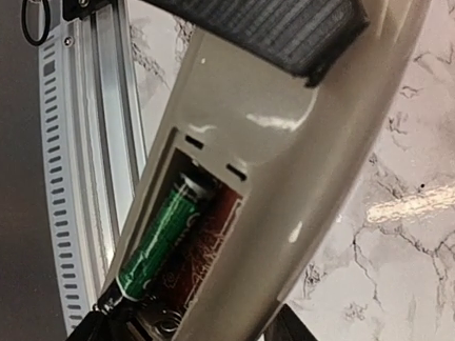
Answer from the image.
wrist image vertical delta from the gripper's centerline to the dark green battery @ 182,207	up by 0.04 metres
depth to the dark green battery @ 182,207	0.08 metres
